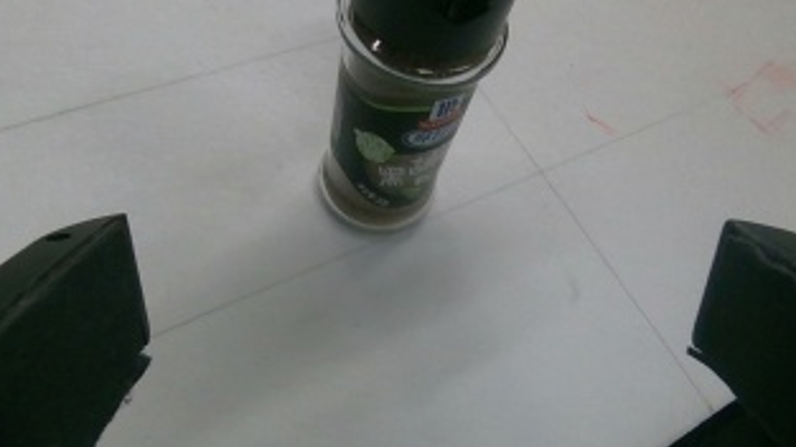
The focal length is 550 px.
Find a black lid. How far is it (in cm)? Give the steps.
Location: (436, 21)
Edges: (357, 22), (504, 22)
Size in pixels = 504 - 357 = 147 px
Real size ≈ 3.3 cm
Distance from the camera = focal length * real size / size in pixels = 550 * 3.3 / 147 = 12.3 cm
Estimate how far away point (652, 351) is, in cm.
19.1
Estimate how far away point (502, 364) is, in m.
0.18
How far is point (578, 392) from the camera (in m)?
0.18
